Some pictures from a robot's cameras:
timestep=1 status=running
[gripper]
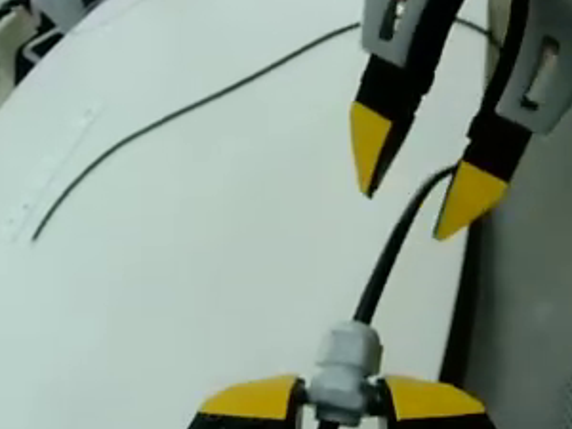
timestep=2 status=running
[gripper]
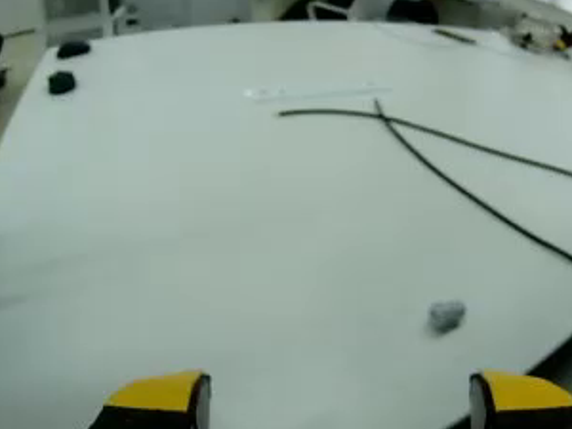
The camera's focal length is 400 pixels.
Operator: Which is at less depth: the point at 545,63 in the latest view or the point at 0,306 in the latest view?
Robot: the point at 0,306 in the latest view
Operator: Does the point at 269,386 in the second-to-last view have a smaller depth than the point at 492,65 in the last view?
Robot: yep
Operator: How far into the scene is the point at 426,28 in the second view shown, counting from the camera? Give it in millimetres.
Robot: about 1321mm
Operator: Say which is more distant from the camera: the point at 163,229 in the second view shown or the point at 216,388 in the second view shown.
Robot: the point at 163,229 in the second view shown
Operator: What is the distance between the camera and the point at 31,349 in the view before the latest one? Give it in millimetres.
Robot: about 366mm
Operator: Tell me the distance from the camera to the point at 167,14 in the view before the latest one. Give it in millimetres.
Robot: about 775mm
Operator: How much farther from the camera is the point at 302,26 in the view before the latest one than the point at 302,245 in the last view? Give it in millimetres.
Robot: 145mm
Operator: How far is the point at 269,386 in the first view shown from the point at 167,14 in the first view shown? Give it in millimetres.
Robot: about 862mm
